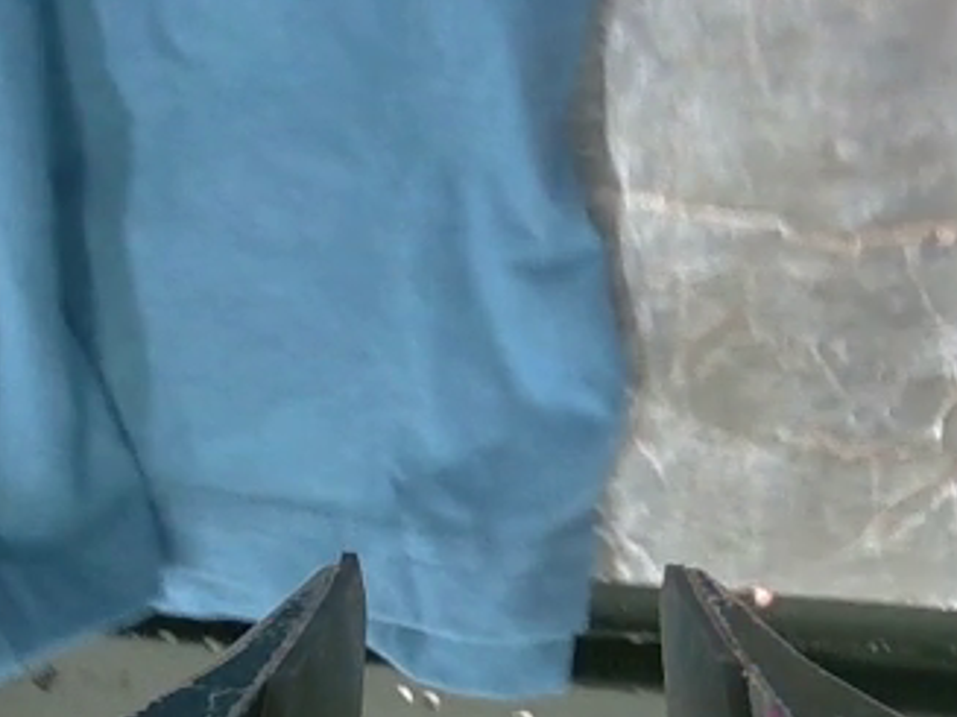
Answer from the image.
In this wrist-cam shot, is the teal-blue t-shirt near (86, 92) right of the fingers?
No.

